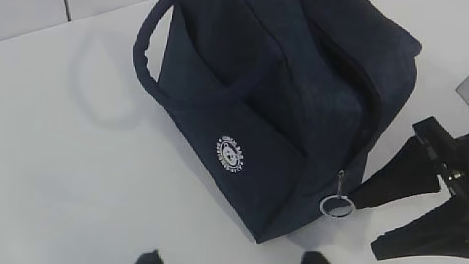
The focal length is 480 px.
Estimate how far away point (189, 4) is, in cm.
39.2
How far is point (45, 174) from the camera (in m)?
0.459
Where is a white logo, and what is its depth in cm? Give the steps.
Location: (230, 152)
Edges: (221, 137), (239, 172)
Span in the image = sqrt((239 - 221)^2 + (172 - 137)^2) = 39 px
Real span: about 3.4 cm
Depth = focal length * real span / span in the image = 480 * 3.4 / 39 = 41.8 cm
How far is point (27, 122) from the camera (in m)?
0.492
